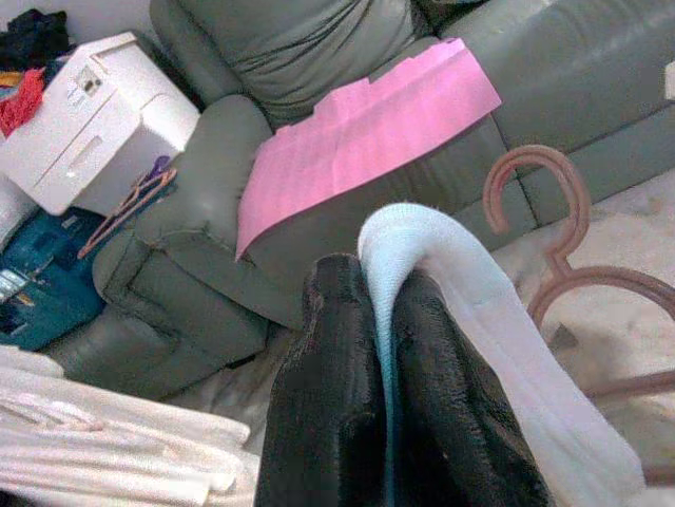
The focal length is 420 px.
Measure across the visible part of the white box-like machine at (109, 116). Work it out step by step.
Real size ~ 50.0 cm
Edges: (23, 191), (163, 70)
Size in pixels = sqrt((163 - 23)**2 + (191 - 70)**2) = 185 px
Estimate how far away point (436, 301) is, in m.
0.072
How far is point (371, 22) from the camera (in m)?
1.074
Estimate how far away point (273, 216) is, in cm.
82.6
